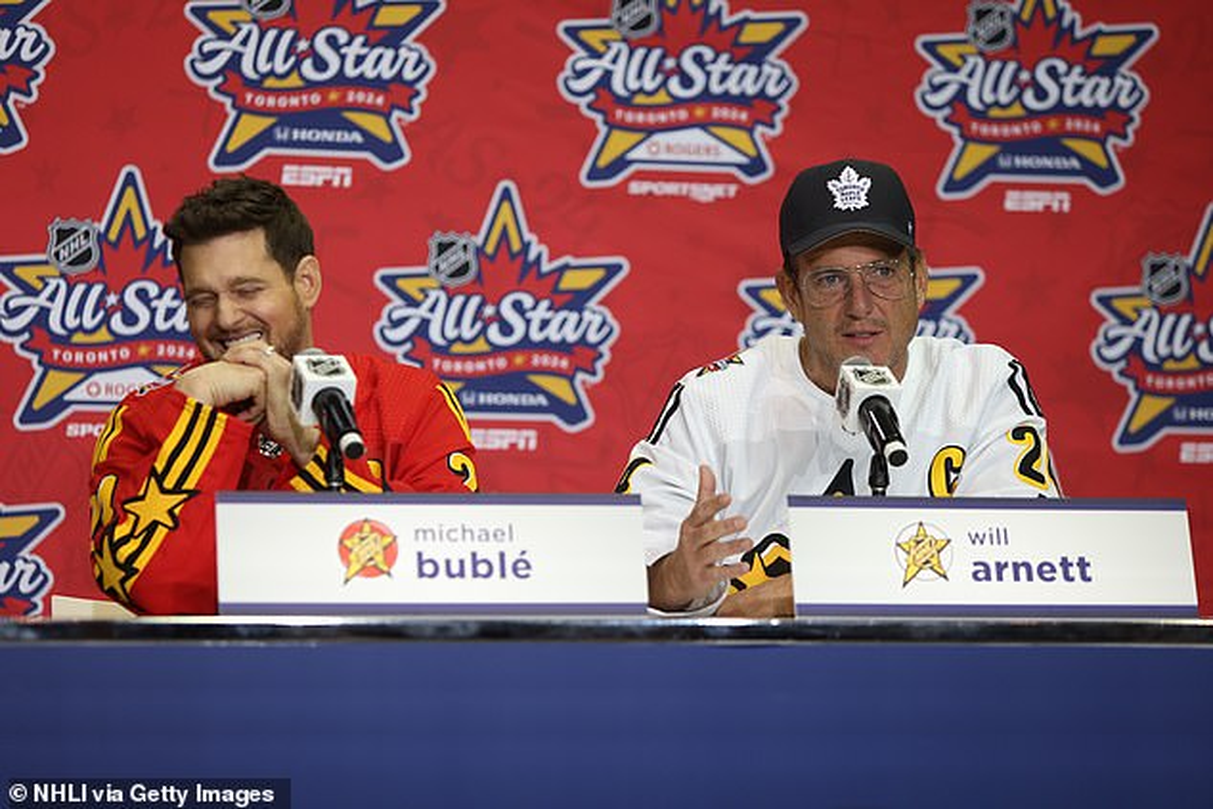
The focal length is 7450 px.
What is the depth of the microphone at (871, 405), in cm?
858.9
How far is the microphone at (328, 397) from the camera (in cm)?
851.6
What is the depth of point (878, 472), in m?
8.54
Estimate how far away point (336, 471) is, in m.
8.47
